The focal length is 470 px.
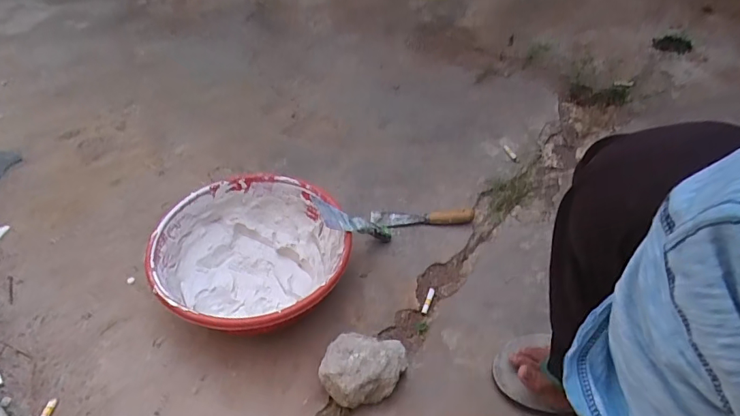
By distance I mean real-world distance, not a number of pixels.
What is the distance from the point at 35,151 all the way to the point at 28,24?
63.0cm

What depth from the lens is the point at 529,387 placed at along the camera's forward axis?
568 mm

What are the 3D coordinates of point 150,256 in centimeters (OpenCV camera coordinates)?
(-28.4, 6.3, 60.8)

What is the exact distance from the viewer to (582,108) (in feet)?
3.578

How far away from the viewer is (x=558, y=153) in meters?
0.960

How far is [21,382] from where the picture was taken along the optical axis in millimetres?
583

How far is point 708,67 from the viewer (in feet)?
4.080

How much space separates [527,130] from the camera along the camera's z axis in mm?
1009

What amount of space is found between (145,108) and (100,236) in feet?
1.399

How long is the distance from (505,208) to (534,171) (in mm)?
143

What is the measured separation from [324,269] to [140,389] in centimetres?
27.7

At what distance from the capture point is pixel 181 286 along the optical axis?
0.649 m

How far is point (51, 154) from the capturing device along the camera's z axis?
35.51 inches

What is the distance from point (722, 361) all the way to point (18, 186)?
3.360 ft

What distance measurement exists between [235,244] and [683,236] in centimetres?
61.9

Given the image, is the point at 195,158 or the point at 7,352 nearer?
the point at 7,352

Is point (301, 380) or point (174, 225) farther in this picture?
point (174, 225)

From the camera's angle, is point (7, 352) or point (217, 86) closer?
point (7, 352)

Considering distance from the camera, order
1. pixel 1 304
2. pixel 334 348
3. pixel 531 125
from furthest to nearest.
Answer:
1. pixel 531 125
2. pixel 1 304
3. pixel 334 348

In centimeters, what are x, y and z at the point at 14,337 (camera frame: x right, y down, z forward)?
(-47.8, 17.4, 63.1)

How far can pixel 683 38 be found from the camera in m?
1.350

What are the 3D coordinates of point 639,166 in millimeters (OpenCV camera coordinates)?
(177, -27, 308)

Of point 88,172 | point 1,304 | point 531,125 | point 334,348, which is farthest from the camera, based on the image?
point 531,125
